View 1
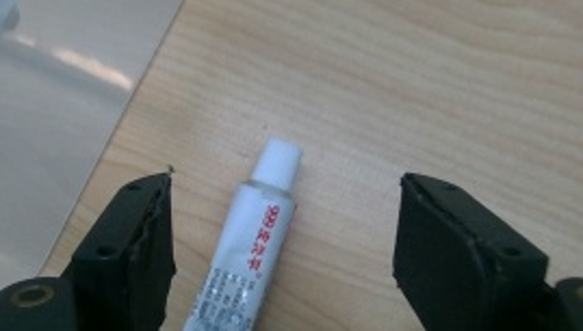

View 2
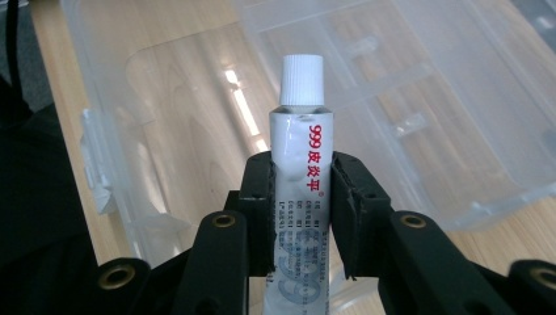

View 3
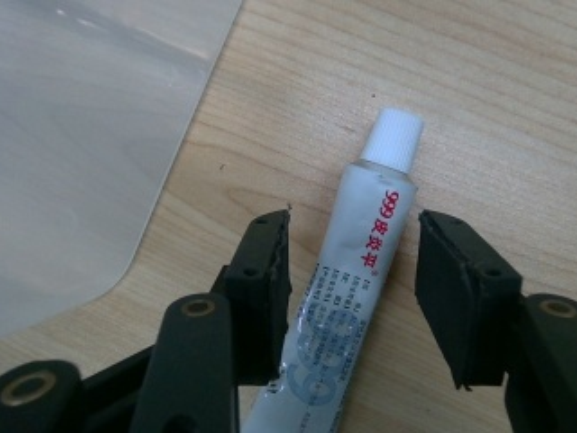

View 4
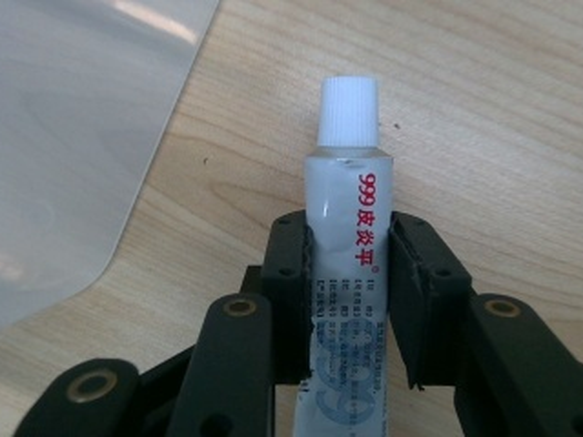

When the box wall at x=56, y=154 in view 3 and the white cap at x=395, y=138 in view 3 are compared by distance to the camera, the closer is the white cap.
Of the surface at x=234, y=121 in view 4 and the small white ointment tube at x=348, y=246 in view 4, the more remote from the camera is the surface at x=234, y=121 in view 4.
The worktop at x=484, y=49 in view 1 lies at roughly 19 cm from the camera.
